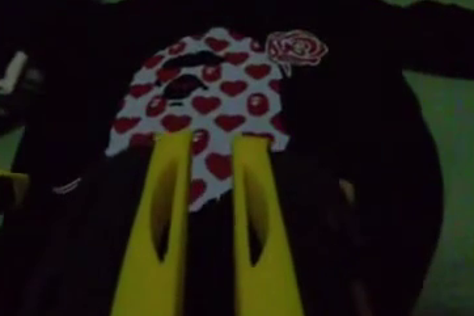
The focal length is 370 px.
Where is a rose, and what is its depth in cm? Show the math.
Pixel: (286, 47)
Opposite edges: (267, 45), (326, 49)
Size in the image = sqrt((326 - 267)^2 + (49 - 45)^2) = 59 px
Actual size: about 11.5 cm
Distance from the camera = focal length * actual size / size in the image = 370 * 11.5 / 59 = 72.1 cm
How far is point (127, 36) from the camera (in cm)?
78.8
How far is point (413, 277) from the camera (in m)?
0.386
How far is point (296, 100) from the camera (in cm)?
58.8
